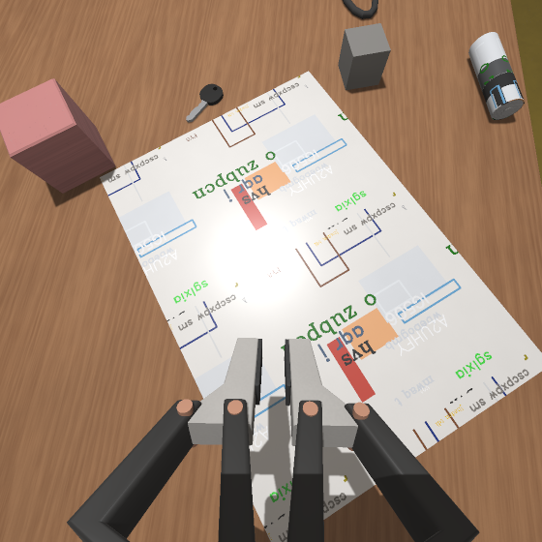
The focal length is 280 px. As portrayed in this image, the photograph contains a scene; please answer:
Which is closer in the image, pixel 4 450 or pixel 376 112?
pixel 4 450

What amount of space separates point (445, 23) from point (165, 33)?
27.1cm

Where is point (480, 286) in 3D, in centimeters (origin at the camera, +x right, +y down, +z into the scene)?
(14.9, 1.1, 19.9)

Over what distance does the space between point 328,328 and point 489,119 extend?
224 millimetres

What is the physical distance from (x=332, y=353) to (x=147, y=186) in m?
0.198

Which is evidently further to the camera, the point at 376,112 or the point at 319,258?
the point at 376,112

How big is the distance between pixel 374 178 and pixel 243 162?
10.8 centimetres

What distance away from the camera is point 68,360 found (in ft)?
0.655

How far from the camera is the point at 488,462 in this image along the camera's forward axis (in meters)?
0.171

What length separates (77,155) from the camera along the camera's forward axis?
213mm

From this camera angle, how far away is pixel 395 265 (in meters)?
0.205

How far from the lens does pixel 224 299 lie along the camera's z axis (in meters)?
0.205

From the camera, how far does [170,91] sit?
0.259 metres

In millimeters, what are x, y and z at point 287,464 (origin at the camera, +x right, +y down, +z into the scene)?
(11, 122, 176)

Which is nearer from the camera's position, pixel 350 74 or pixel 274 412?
pixel 274 412

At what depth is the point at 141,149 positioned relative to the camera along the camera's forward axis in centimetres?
24.4

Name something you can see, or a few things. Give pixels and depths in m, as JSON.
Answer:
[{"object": "key", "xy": [207, 99], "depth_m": 0.250}, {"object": "block", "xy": [53, 136], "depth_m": 0.193}, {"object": "battery", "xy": [496, 76], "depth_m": 0.223}]

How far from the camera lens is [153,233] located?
222 millimetres
